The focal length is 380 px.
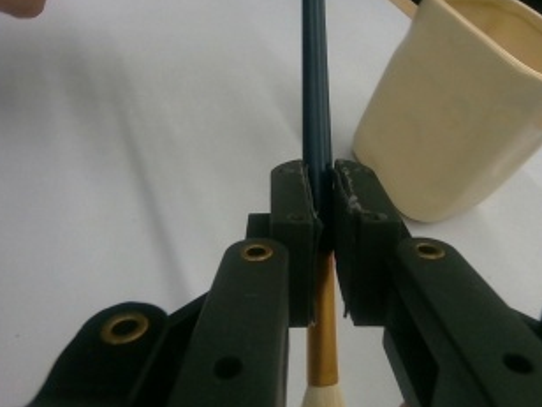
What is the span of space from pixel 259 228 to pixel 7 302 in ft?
0.422

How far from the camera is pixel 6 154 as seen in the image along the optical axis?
202mm

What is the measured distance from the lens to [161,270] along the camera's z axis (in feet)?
0.597

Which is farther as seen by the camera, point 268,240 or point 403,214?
point 403,214

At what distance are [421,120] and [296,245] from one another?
0.150 meters

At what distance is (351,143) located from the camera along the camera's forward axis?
0.277 m

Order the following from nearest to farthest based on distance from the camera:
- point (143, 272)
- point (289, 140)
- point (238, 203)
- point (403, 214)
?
point (143, 272) → point (238, 203) → point (403, 214) → point (289, 140)

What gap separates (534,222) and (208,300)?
11.55 inches

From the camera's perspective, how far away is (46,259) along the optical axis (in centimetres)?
17.3

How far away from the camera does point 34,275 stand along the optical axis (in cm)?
16.7

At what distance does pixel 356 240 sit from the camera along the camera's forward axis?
0.259ft

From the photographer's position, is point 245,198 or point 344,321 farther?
point 245,198

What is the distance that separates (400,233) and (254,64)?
264 millimetres

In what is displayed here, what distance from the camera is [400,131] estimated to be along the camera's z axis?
0.214 metres

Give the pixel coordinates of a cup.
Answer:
[467, 110]

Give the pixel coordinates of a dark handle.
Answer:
(315,85)

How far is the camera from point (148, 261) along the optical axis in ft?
0.602

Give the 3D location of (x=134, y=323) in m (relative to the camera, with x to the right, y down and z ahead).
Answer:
(-0.022, 0.019, 0.062)

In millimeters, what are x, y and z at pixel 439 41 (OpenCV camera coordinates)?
(82, -79, 181)
